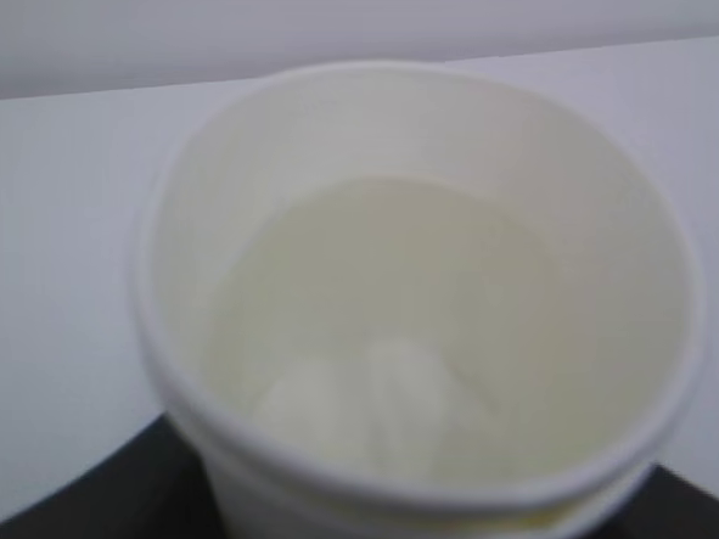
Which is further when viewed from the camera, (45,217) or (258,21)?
(258,21)

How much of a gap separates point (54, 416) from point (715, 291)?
0.238 meters

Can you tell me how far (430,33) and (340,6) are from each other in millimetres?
67

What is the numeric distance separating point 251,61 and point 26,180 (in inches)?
6.21

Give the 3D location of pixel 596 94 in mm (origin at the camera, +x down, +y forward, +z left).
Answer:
(-107, 364, -145)

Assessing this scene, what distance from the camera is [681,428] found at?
7.41 inches

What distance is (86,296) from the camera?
0.210m

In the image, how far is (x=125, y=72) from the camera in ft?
1.125

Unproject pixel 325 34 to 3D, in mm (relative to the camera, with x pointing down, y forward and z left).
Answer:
(-145, 364, 21)

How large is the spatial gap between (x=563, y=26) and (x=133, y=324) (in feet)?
1.180

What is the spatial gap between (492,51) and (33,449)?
365mm

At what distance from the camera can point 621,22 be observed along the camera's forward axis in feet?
1.410

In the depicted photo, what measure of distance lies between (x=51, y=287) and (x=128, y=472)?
6.33 inches

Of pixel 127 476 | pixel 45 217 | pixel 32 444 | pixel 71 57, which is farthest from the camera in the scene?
pixel 71 57

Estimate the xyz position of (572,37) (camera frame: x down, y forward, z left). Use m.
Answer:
(-0.167, 0.425, -0.153)

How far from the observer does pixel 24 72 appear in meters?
0.325

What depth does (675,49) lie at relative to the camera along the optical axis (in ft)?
1.417

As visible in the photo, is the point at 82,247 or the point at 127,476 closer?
the point at 127,476

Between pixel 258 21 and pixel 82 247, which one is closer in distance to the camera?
pixel 82 247

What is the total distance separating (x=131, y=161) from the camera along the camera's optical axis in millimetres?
272

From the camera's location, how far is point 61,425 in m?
0.173

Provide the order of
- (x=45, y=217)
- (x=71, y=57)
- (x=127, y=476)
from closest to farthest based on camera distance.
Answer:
1. (x=127, y=476)
2. (x=45, y=217)
3. (x=71, y=57)

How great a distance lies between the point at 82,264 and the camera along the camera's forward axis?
0.724ft
